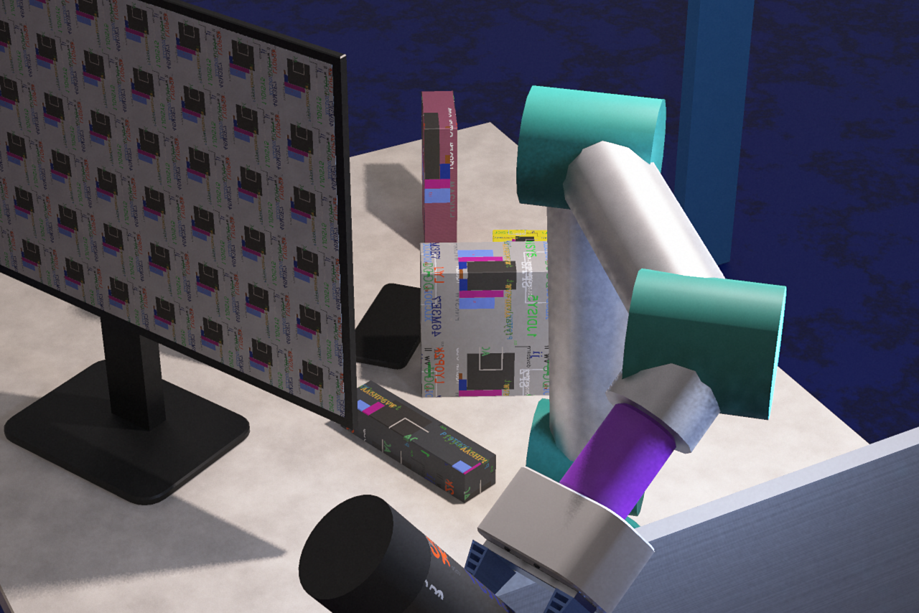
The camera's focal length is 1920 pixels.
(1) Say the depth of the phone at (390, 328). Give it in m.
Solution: 2.17
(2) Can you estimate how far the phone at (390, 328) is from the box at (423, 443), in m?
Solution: 0.26
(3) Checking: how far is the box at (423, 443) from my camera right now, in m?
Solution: 1.94
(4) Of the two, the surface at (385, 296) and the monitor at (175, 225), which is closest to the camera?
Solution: monitor at (175, 225)
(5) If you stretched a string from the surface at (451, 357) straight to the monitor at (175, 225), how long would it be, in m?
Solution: 0.38
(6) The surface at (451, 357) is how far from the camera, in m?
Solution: 2.05
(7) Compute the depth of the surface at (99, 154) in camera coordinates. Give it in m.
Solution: 1.83
